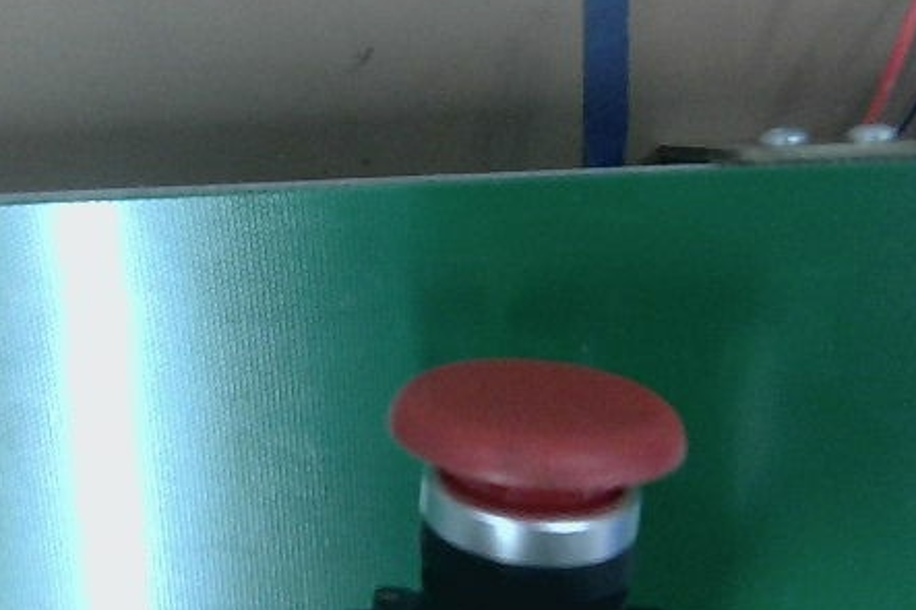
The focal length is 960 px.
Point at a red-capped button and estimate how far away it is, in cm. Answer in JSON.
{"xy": [532, 437], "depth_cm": 13.2}
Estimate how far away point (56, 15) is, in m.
0.230
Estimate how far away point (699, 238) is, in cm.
15.9
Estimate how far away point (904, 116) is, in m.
0.218
